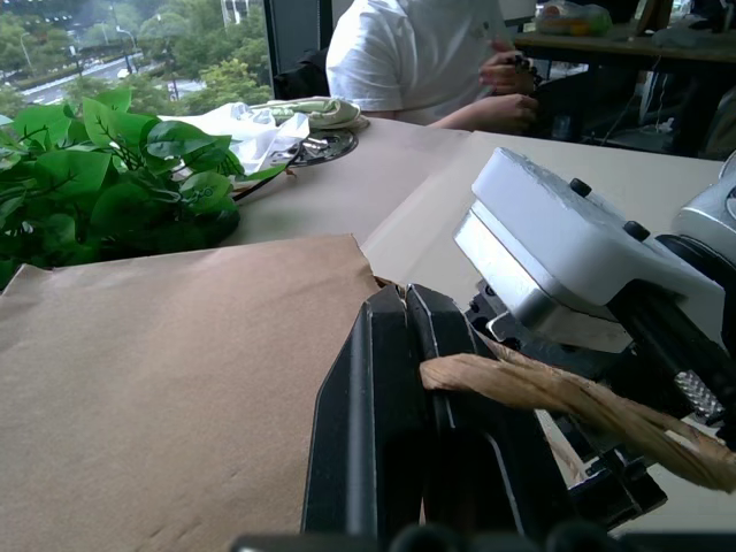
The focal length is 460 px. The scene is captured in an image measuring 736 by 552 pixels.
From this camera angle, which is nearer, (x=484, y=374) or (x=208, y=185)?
(x=484, y=374)

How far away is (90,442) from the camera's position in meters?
0.146

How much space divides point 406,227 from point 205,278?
0.277 m

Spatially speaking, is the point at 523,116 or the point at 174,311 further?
the point at 523,116

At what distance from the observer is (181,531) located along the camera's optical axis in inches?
4.66

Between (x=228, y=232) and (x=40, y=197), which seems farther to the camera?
(x=228, y=232)

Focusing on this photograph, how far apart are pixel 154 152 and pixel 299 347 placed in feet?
1.110

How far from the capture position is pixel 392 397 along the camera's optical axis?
60 mm

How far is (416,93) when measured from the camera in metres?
0.928

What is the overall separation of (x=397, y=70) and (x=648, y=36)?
822mm

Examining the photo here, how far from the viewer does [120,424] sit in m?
0.151

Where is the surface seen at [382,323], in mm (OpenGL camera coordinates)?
(2, -7, -73)

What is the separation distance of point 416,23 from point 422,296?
95.0 cm

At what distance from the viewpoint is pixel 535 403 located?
0.060 metres

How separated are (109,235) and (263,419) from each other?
321mm

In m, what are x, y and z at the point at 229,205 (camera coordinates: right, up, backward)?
(-0.141, 0.078, -0.461)

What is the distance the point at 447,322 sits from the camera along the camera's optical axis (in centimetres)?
7.1

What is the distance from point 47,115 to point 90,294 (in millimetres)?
290

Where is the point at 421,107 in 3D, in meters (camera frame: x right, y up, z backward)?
(0.109, 0.362, -0.942)

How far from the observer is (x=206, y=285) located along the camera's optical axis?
209mm

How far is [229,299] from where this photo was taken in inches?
7.77

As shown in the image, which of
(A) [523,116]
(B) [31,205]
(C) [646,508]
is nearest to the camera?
(C) [646,508]

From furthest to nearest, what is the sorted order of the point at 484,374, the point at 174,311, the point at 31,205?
the point at 31,205
the point at 174,311
the point at 484,374
